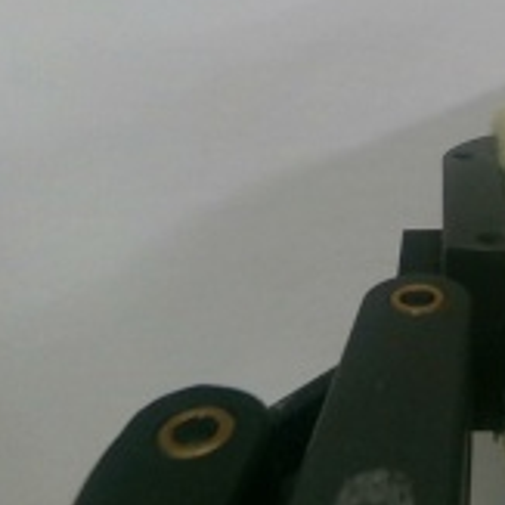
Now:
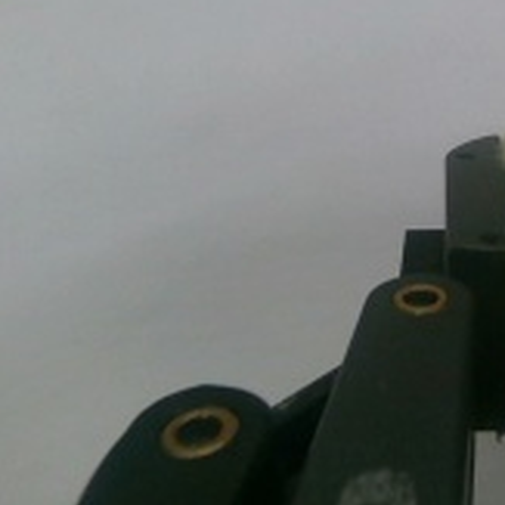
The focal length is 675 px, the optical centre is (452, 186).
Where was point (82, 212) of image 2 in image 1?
[114, 77]
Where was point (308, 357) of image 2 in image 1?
[382, 233]
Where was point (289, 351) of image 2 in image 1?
[361, 226]
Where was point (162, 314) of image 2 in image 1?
[213, 186]
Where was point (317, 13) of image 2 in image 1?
out of view
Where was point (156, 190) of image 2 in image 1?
[197, 55]
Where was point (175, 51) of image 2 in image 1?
out of view
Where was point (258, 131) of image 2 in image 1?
out of view
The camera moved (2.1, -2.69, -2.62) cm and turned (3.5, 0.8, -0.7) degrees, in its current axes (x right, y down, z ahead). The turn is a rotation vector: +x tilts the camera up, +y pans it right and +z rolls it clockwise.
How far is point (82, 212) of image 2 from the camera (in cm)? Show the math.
Match in image 1: (114, 77)
Lens distortion: small
Corrected for the turn = (114, 77) rotated by (-3.5, -0.8, 0.7) degrees = (106, 114)
Parallax in y = 114 - 212 = -98 px
Pixels from centre = 114 - 186 = -72 px
Depth = (focal length * move down - pixels from centre * move ahead) / parallax = (675 * (-2.69) - (-72) * (-2.62)) / (-98) = (-1815.75 - 188.64) / (-98) = -2004.39 / (-98) = 20.5 cm
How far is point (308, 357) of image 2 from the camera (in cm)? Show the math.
Match in image 1: (382, 233)
Lens distortion: small
Corrected for the turn = (382, 233) rotated by (-3.5, -0.8, 0.7) degrees = (371, 274)
Parallax in y = 274 - 357 = -83 px
Pixels from centre = 274 - 186 = 88 px
Depth = (focal length * move down - pixels from centre * move ahead) / parallax = (675 * (-2.69) - 88 * (-2.62)) / (-83) = (-1815.75 - (-230.56)) / (-83) = -1585.19 / (-83) = 19.1 cm
